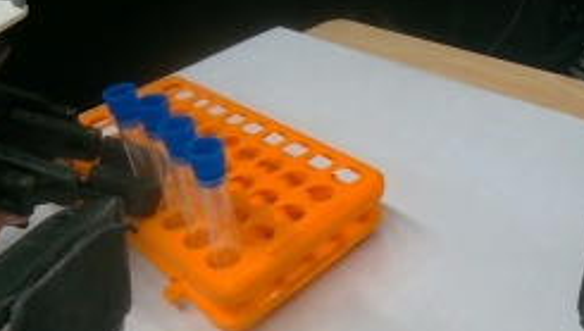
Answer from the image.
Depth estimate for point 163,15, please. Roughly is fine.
1.21 meters.
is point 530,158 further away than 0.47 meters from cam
No.
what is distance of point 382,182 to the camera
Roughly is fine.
0.30 meters.
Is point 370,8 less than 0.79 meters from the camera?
No.
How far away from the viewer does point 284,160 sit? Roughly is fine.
0.33 meters.
